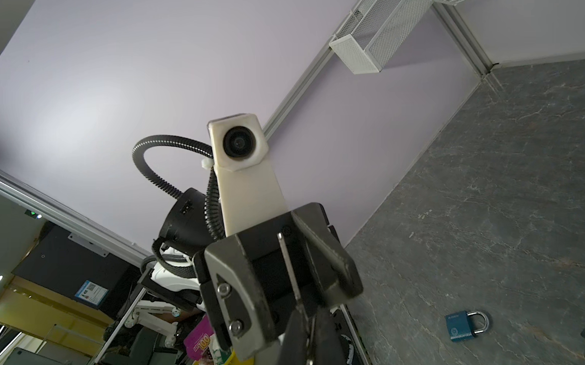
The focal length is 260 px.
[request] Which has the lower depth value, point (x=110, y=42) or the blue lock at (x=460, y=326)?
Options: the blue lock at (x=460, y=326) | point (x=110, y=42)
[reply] the blue lock at (x=460, y=326)
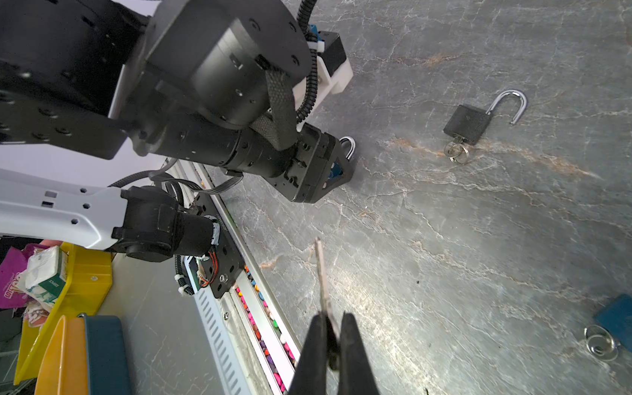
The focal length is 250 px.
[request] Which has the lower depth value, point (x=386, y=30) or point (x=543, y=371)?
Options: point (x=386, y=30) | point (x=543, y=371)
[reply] point (x=543, y=371)
